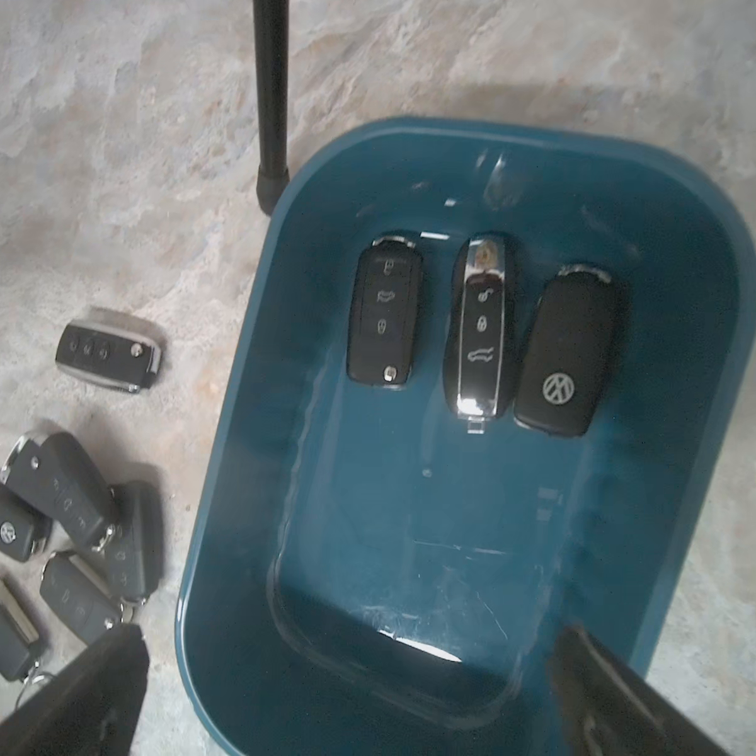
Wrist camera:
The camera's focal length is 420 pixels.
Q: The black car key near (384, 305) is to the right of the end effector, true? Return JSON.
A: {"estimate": true}
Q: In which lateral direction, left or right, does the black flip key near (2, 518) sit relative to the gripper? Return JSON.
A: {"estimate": "left"}
